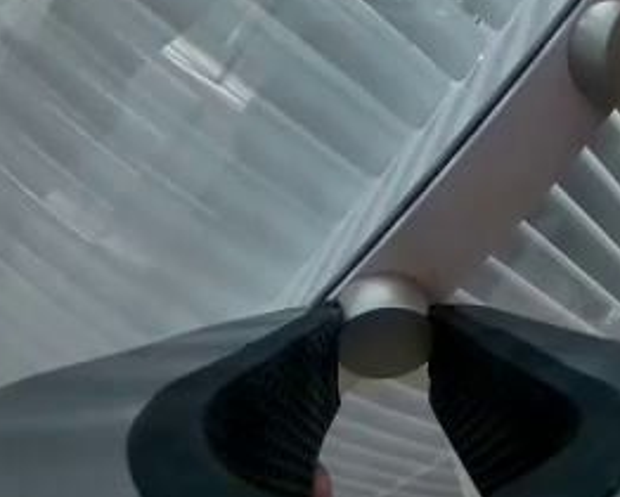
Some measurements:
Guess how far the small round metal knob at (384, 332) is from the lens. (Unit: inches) Somewhere near 4.3 in.
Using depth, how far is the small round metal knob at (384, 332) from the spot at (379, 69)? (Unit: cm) Looks like 8.7 cm.
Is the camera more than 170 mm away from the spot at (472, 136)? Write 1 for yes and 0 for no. 0
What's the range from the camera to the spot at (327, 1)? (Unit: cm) About 10.0 cm from the camera.
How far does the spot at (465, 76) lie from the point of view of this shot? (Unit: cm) Looks like 11.1 cm.
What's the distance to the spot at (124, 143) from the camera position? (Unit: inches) Approximately 5.1 in.
